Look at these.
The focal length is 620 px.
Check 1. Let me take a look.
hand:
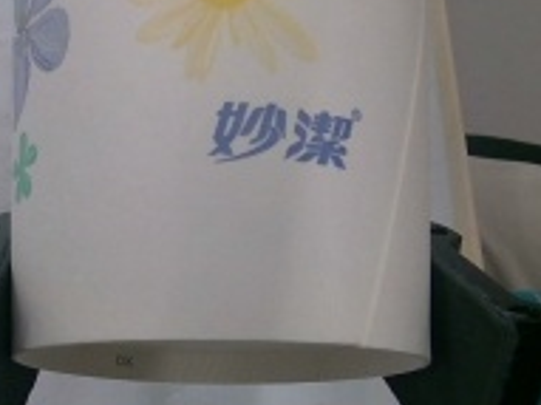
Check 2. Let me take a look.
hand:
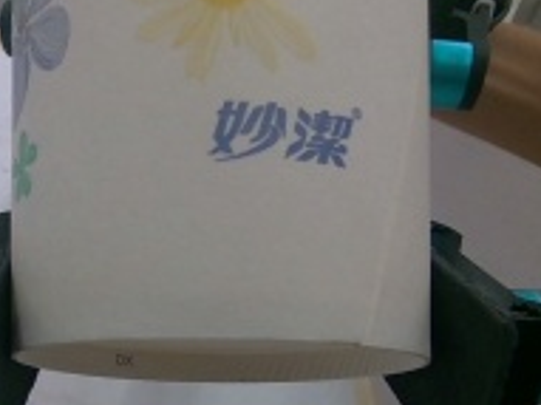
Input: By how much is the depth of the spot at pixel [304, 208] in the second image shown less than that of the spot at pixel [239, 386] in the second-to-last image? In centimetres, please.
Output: 11.0
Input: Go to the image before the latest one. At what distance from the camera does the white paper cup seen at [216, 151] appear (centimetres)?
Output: 6.1
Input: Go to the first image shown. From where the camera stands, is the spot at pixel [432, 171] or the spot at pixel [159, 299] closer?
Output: spot at pixel [159, 299]
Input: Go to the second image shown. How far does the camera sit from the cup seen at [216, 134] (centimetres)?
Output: 6.2
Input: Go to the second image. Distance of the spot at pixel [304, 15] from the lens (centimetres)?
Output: 6.7
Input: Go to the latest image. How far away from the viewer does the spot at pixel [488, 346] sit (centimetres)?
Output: 7.7
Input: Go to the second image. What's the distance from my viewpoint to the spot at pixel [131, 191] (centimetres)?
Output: 6.2
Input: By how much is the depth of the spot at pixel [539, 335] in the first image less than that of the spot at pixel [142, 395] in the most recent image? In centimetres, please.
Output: 16.1
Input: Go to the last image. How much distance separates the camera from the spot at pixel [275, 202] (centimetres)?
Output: 6.3
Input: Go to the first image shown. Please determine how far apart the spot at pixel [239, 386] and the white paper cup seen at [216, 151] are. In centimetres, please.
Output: 12.7
